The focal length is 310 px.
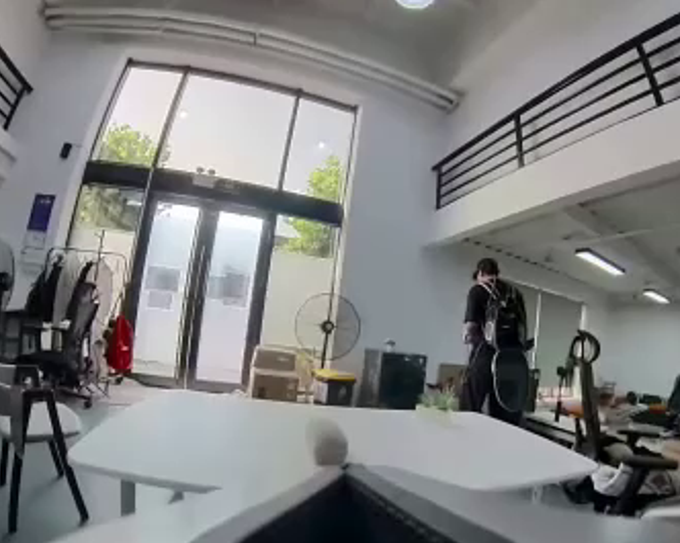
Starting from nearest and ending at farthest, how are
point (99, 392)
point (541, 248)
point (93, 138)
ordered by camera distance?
point (99, 392) → point (93, 138) → point (541, 248)

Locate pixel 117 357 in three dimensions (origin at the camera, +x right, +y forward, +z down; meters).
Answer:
(-2.454, 2.878, 0.876)

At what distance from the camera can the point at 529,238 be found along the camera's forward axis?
162.31 inches

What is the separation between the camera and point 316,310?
4.02 meters

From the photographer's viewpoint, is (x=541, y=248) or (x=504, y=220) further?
(x=541, y=248)

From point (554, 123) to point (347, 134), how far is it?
9.675 feet

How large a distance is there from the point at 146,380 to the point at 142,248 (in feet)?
5.46

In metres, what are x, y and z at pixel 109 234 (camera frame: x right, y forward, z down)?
(-2.946, 3.480, -0.556)

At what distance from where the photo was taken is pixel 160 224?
3.73m

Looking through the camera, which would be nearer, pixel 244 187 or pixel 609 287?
pixel 244 187

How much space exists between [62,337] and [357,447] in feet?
10.12

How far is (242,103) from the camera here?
4.32 m

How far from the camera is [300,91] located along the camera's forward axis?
4606 millimetres

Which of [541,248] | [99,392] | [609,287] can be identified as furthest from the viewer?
[609,287]

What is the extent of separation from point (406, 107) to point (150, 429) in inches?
216.98

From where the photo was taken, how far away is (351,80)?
4588 mm

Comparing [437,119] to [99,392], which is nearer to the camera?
[99,392]

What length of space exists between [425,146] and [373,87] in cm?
124.5

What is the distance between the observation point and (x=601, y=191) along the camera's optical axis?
2.20 metres

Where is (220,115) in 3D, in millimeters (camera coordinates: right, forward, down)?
(-1706, 4177, -2285)

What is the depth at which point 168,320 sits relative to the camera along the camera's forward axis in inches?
140.80

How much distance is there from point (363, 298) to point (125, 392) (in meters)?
3.15

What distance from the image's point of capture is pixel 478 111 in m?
4.14
